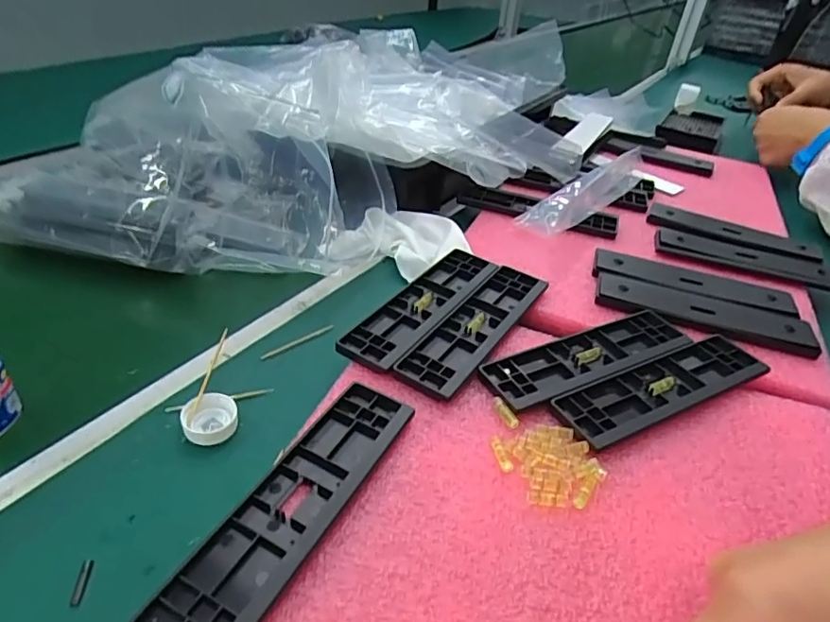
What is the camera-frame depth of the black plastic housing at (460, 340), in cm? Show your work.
Edges: (416, 388), (529, 275)
Actual size across the view ≈ 11.3 cm
Size in the image = √((529 − 416)² + (388 − 275)²) = 160 px
Focal length ≈ 540 px
Depth = focal length × actual size / size in the image = 540 × 11.3 / 160 = 38.1 cm
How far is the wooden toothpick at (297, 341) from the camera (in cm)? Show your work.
Edges: (260, 358), (334, 326)
Actual size across the view ≈ 5.8 cm
Size in the image = √((334 − 260)² + (358 − 326)²) = 81 px
Depth = focal length × actual size / size in the image = 540 × 5.8 / 81 = 38.7 cm
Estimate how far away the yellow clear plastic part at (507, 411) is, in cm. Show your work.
Edges: (493, 399), (517, 426)
Actual size across the view ≈ 2.2 cm
Size in the image = √((517 − 493)² + (426 − 399)²) = 36 px
Depth = focal length × actual size / size in the image = 540 × 2.2 / 36 = 33.0 cm
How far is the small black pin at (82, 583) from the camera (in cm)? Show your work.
Edges: (89, 559), (73, 608)
Actual size across the view ≈ 2.3 cm
Size in the image = √((89 − 73)² + (608 − 559)²) = 52 px
Depth = focal length × actual size / size in the image = 540 × 2.3 / 52 = 23.9 cm
